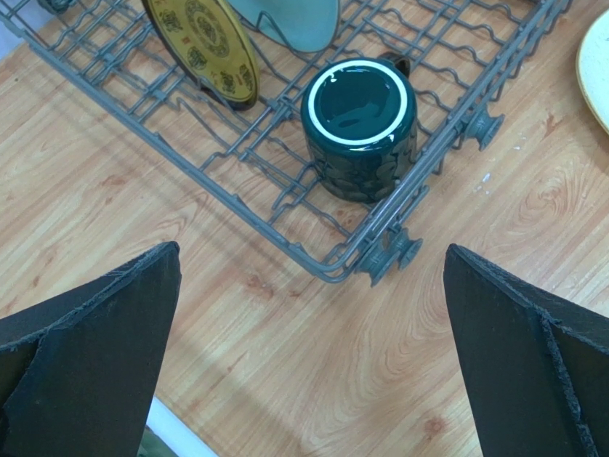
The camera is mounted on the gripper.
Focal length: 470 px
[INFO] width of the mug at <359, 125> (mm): 81
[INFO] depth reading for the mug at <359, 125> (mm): 330
